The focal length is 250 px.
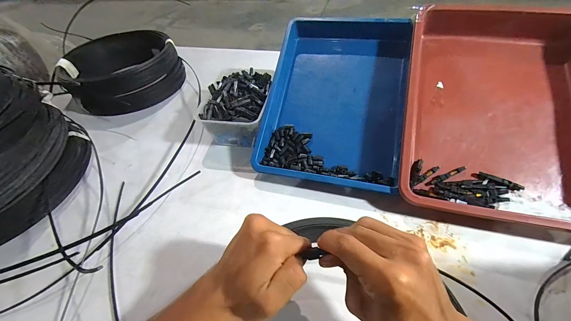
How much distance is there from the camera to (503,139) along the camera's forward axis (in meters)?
0.390

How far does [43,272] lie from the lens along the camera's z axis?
341 mm

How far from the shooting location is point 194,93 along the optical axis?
0.609 meters

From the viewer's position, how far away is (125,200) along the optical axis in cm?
42.1

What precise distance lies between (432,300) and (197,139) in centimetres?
45.0

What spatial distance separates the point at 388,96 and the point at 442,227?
0.750ft

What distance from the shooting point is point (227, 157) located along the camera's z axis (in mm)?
469

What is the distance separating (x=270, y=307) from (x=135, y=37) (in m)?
0.722

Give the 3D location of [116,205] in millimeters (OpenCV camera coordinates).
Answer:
(-275, 73, 414)

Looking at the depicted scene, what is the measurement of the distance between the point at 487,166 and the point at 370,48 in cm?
28.2

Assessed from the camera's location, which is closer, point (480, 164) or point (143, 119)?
point (480, 164)

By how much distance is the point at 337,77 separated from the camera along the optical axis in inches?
18.94

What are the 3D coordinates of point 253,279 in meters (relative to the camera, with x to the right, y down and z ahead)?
(-0.026, 0.097, 0.208)

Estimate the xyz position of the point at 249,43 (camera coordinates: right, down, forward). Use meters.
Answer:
(-0.341, -1.109, 2.407)

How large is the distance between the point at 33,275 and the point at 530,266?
0.630 meters

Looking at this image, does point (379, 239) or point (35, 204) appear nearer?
point (379, 239)

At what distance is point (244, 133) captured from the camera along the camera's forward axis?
453 mm

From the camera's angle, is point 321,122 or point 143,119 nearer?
point 321,122

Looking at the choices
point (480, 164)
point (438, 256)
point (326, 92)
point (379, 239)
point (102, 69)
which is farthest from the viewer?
point (102, 69)

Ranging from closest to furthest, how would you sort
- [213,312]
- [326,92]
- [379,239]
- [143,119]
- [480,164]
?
[379,239] < [213,312] < [480,164] < [326,92] < [143,119]

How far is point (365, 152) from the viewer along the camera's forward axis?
42.0 centimetres

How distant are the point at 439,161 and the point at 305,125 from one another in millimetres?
222

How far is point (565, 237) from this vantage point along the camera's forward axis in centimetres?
32.8
